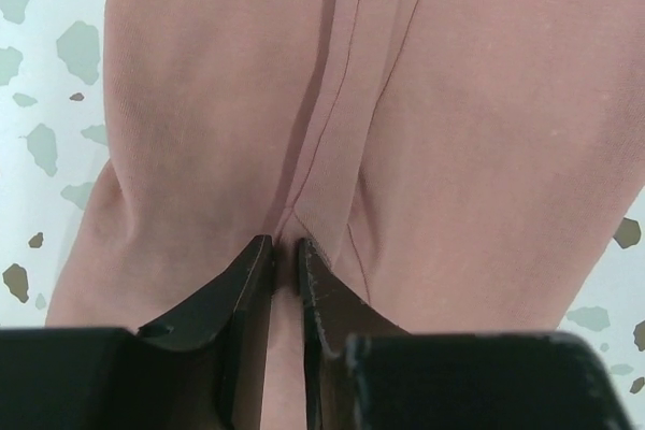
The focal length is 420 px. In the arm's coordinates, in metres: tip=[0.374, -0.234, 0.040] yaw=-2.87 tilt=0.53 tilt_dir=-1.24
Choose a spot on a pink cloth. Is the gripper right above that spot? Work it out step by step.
Pink cloth: pixel (410, 90)
Spot straight below the gripper: (287, 231)
Gap right in the image ≈ 0.045 m
Gap up in the image ≈ 0.052 m
Image right, in the arm's axes = (cos(yaw), sin(yaw)) = (cos(-2.87), sin(-2.87)) = (-0.963, -0.268)
Image up, in the arm's axes = (-sin(yaw), cos(yaw)) = (0.268, -0.963)
Move = gap right × image right + gap up × image up = 0.045 × (-0.963, -0.268) + 0.052 × (0.268, -0.963) = (-0.029, -0.062) m
Goal = tip + move = (0.374, -0.234) + (-0.029, -0.062) = (0.345, -0.296) m
Length of the move = √((-0.029)² + (-0.062)²) = 0.068 m
Lined up (within 0.02 m)? 0.068 ≥ 0.02, so no
